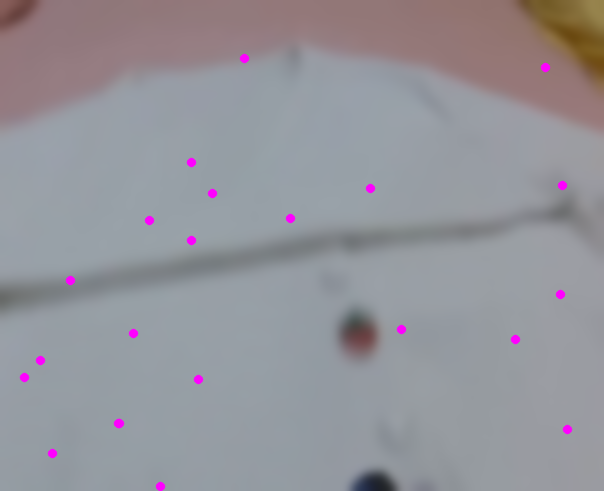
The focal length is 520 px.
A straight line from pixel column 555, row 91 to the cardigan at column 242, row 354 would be 53.1 cm long.
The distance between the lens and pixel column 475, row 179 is 37.7 cm.
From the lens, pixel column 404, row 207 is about 34.4 cm away.
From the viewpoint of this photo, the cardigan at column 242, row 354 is 25.1 cm away.
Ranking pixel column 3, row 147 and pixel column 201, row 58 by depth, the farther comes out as pixel column 201, row 58.
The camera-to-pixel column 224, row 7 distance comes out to 62.9 cm.
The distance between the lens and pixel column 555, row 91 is 56.5 cm.
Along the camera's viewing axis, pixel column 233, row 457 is 21.2 cm out.
